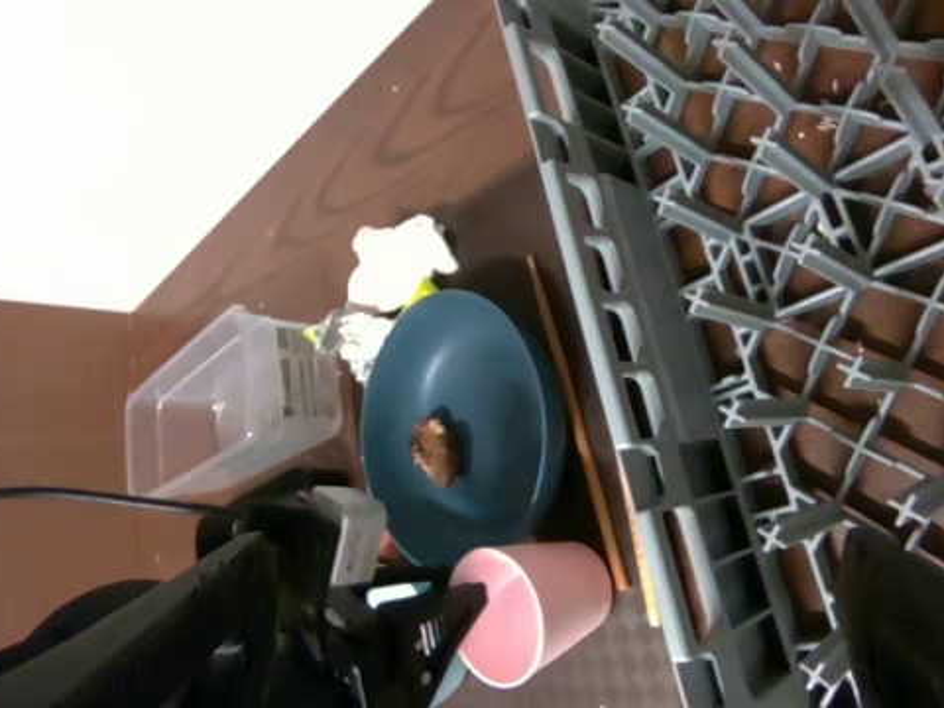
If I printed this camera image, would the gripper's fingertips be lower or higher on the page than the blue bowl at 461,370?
Lower.
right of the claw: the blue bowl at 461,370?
No.
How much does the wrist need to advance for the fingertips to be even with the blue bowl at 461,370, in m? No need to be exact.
About 0.39 m.
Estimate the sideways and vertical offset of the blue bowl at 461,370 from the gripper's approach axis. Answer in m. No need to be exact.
Left: 0.08 m, down: 0.16 m.
